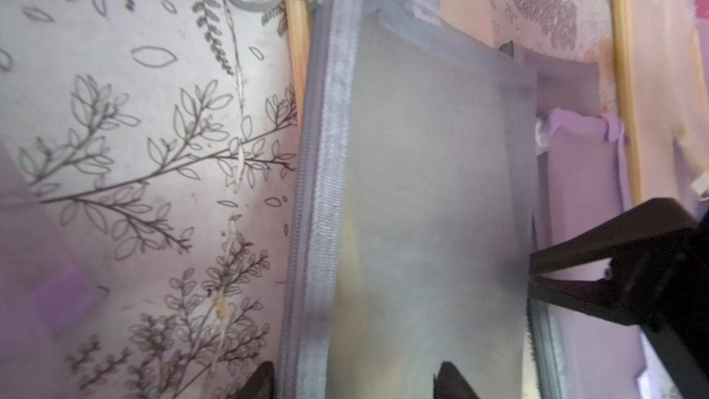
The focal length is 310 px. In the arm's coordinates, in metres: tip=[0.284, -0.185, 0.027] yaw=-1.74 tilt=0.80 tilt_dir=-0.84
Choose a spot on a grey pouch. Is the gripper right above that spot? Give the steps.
Grey pouch: at (412, 244)
Where the gripper would land: (341, 359)
Offset right in the picture ≈ 0.031 m
Offset up in the picture ≈ 0.036 m
Picture right, in the arm's axes = (cos(yaw), sin(yaw)) = (cos(-1.74), sin(-1.74)) = (-0.168, -0.986)
Picture up, in the arm's axes = (-sin(yaw), cos(yaw)) = (0.986, -0.168)
Move = offset right * picture right + offset up * picture up = 0.031 * (-0.168, -0.986) + 0.036 * (0.986, -0.168) = (0.030, -0.037) m
Target = tip + move = (0.284, -0.185) + (0.030, -0.037) = (0.314, -0.222) m
Distance to move = sqrt(0.030^2 + (-0.037)^2) = 0.048 m
Lined up (within 0.02 m)? 0.048 >= 0.02, so no
